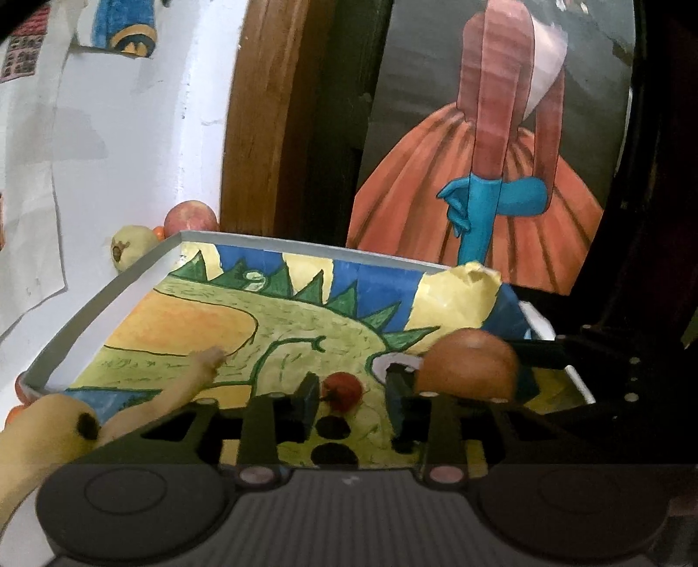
Prompt: If the image were rotated a full 360 degrees, which side would the red apple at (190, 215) be on, left or right? Answer in JSON.
Response: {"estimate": "left"}

Prompt: Suppose a pointer is wrongly resting on the small red fruit at (343, 391) instead of the red apple. To fix it, should it slide left or right in the picture? Answer in JSON.
Response: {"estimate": "left"}

Prompt: Would the small red fruit at (343, 391) need a longer hook than the red apple to pull it in to the camera? Answer in JSON.
Response: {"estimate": "no"}

